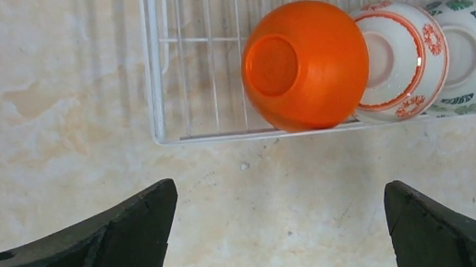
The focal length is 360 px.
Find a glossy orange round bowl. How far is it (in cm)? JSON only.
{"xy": [305, 56], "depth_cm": 25.5}
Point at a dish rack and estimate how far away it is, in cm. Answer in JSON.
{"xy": [201, 7], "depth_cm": 35.9}
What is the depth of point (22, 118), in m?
0.31
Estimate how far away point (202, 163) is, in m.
0.36
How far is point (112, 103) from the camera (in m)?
0.34
